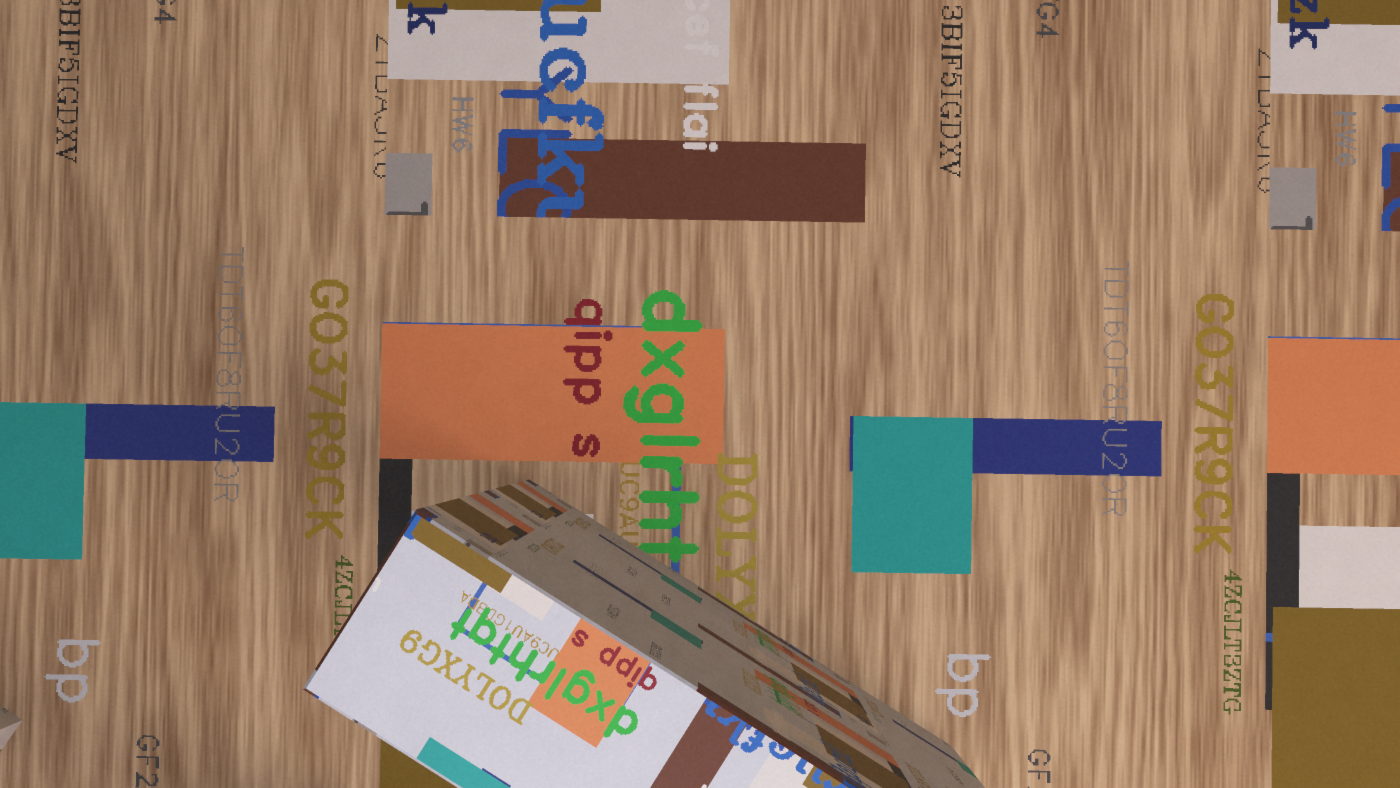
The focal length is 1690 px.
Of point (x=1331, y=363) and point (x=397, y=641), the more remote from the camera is point (x=1331, y=363).
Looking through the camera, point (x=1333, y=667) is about 0.67 meters away.
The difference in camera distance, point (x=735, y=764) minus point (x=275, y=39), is -0.28 meters.
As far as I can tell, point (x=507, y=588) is 0.40 meters from the camera.
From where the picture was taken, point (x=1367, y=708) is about 0.67 meters away.
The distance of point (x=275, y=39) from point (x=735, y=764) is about 0.40 meters.
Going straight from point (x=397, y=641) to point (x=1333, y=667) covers 0.43 meters.
